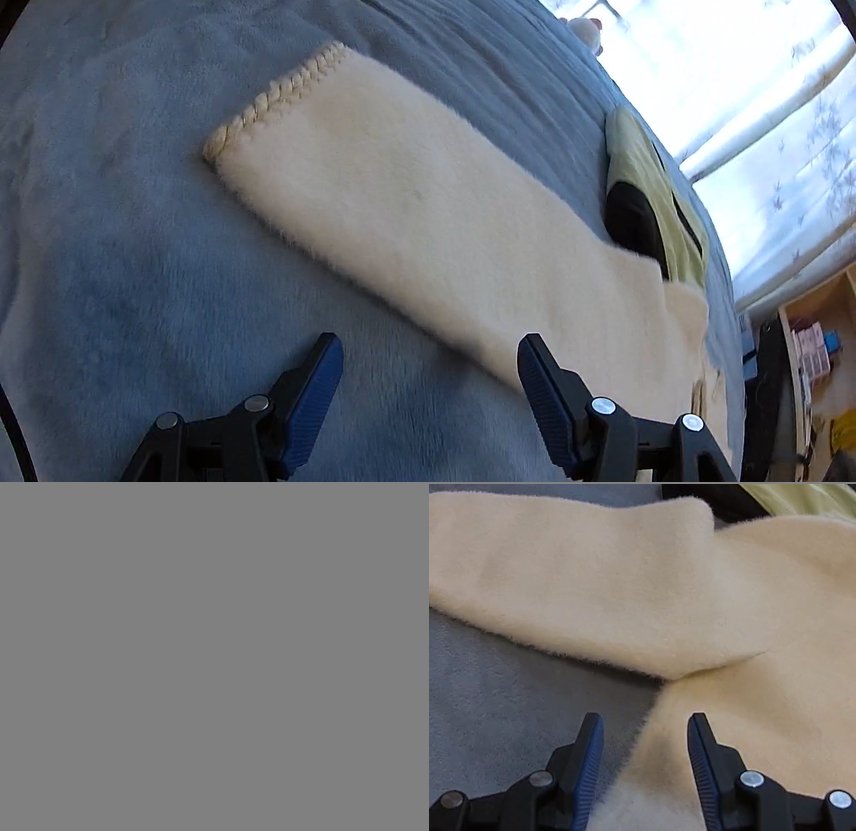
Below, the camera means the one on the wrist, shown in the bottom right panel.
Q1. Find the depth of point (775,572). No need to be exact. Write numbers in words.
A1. ten inches

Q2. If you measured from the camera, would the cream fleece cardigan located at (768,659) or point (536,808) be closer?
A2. point (536,808)

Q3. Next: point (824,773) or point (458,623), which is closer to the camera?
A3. point (824,773)

